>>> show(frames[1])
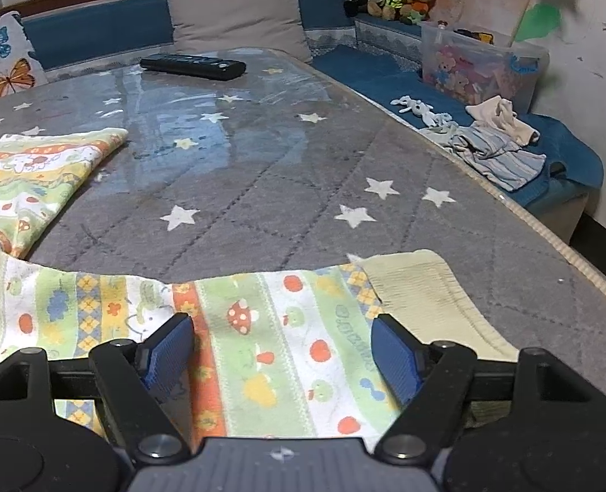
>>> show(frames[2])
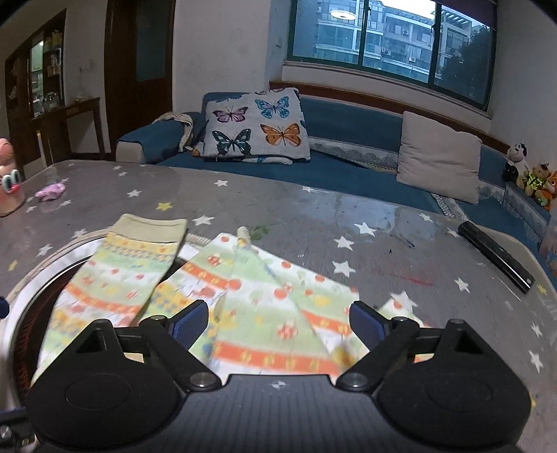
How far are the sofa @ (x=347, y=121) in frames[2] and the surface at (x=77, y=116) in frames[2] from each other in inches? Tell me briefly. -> Somewhere around 108.6 in.
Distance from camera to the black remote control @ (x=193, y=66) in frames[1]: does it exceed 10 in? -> Yes.
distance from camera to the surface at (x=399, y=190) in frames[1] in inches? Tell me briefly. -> 10.2 in from the camera.
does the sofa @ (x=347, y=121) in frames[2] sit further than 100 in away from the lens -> No.
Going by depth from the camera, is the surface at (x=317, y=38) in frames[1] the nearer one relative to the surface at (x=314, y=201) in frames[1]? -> No.
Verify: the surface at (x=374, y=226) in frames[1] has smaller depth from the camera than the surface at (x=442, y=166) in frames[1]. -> Yes.
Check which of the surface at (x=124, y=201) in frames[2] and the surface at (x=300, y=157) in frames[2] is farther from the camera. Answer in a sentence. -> My answer is the surface at (x=300, y=157) in frames[2].
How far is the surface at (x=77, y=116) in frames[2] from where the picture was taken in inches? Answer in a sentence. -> Its depth is about 75.6 in.
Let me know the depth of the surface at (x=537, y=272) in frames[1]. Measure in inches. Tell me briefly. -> 7.9 in from the camera.
